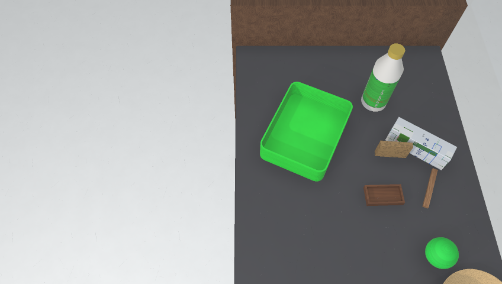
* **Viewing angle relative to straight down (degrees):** 29
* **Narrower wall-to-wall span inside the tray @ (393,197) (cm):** 3.3
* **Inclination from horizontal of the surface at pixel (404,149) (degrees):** 88
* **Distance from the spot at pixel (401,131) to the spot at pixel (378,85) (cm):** 10.7
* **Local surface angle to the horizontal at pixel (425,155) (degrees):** 90
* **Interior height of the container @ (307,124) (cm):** 4.3
